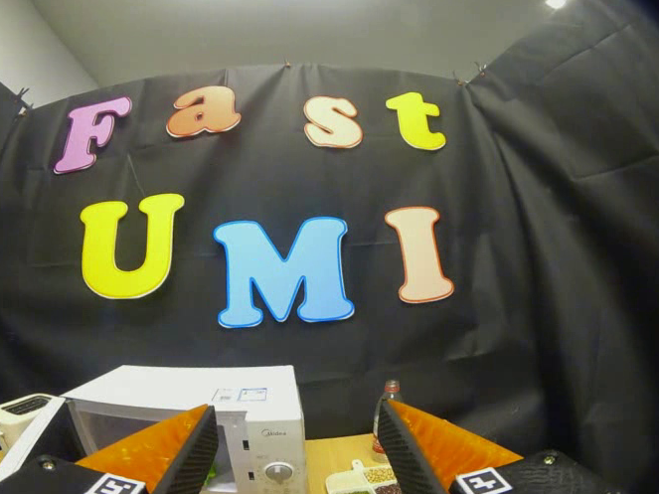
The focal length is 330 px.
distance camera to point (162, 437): 9.3 cm.
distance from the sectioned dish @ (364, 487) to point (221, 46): 273.1 cm.
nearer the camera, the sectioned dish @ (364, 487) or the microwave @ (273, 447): The microwave.
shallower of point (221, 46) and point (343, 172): Point (343, 172).
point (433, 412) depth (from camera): 73.6 cm.
